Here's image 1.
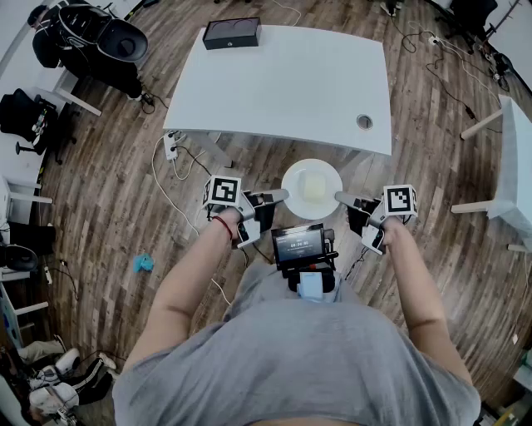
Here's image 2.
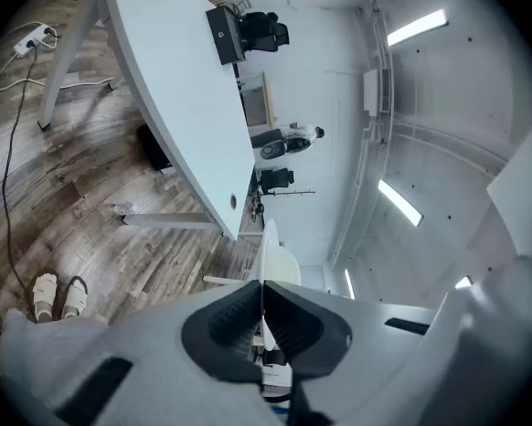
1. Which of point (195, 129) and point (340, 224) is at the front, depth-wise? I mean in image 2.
Pretty sure it's point (195, 129).
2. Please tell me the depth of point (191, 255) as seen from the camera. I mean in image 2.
It's 124 cm away.
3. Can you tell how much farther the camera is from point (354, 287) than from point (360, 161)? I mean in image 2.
Estimated 138 cm.
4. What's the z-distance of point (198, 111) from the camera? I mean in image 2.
Point (198, 111) sits about 28 cm away.
